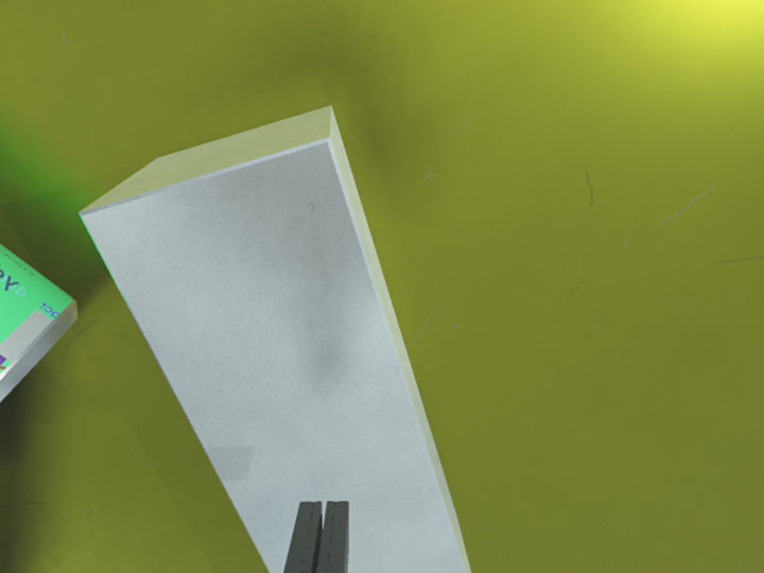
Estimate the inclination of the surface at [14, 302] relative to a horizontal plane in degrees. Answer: 77°
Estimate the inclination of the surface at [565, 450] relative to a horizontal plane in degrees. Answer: 0°
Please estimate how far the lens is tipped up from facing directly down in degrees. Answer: 24°
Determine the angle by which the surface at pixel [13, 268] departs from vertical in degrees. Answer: 9°
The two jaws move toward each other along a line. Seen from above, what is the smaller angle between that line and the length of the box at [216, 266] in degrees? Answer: 74°
